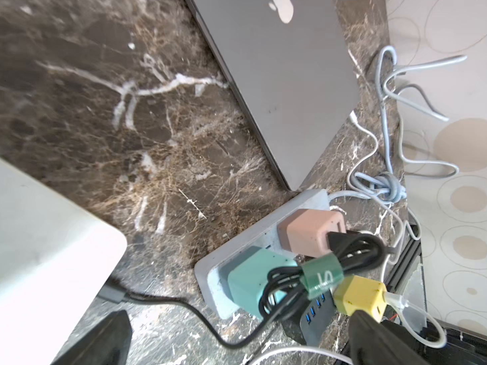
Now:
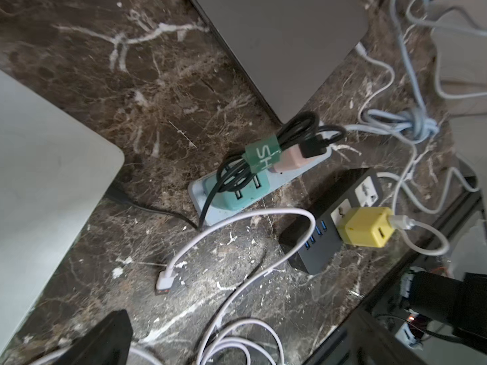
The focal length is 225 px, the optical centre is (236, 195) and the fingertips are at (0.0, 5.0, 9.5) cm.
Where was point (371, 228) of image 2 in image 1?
[371, 307]
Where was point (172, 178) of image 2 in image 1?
[178, 257]
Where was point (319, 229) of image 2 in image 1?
[318, 300]
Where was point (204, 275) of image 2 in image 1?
out of view
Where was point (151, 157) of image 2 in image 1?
[155, 234]
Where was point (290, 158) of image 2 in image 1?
[316, 247]
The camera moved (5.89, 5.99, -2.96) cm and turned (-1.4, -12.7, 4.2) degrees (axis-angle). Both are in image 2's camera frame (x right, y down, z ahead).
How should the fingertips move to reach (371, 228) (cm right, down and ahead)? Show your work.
Same point in image 1: (371, 307)
Lens distortion: small
Corrected for the turn = (371, 307) rotated by (1.4, 12.7, -4.2) degrees = (458, 307)
Disparity in x = 458 − 371 = 87 px
Pixels from centre = 458 − 236 = 222 px
Depth = (focal length × move right − pixels from centre × move ahead) / disparity = (225 × 5.89 − 222 × (-2.96)) / 87 = (1325.25 − (-657.12)) / 87 = 1982.37 / 87 = 22.8 cm
Right of the camera ≈ 13.7 cm
Down from the camera ≈ 3.2 cm
From the fingertips = (right, down, depth) − fingertips = (13.7, 3.2, 22.8) − (0.0, 5.0, 9.5) = (13.7, -1.8, 13.3) cm
Between the fingers? no
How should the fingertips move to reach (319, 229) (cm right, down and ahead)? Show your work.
Same point in image 1: (318, 300)
Lens distortion: small
Corrected for the turn = (318, 300) rotated by (1.4, 12.7, -4.2) degrees = (388, 297)
Disparity in x = 388 − 319 = 69 px
Pixels from centre = 388 − 236 = 152 px
Depth = (focal length × move right − pixels from centre × move ahead) / disparity = (225 × 5.89 − 152 × (-2.96)) / 69 = (1325.25 − (-449.92)) / 69 = 1775.17 / 69 = 25.7 cm
Right of the camera ≈ 9.5 cm
Down from the camera ≈ 3.7 cm
From the fingertips = (right, down, depth) − fingertips = (9.5, 3.7, 25.7) − (0.0, 5.0, 9.5) = (9.5, -1.3, 16.2) cm
Between the fingers? no
